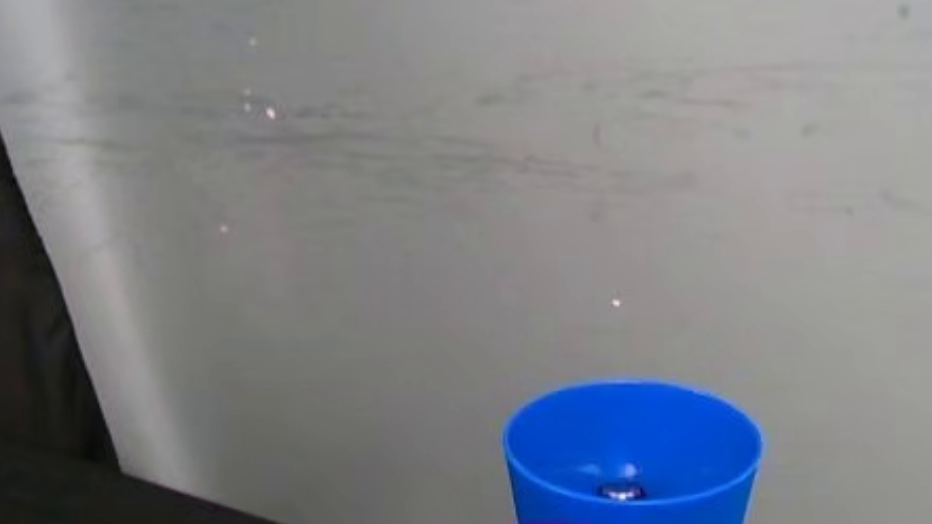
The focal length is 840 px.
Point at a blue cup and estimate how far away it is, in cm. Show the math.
Pixel: (643, 461)
Endpoints: (512, 418), (745, 511)
Size in pixels = √((745 - 512)² + (511 - 418)²) = 251 px
True size ≈ 6.3 cm
Distance = focal length · true size / size in pixels = 840 · 6.3 / 251 = 21.1 cm
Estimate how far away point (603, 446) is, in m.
0.233
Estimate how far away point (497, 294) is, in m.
0.705
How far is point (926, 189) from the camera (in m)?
0.524
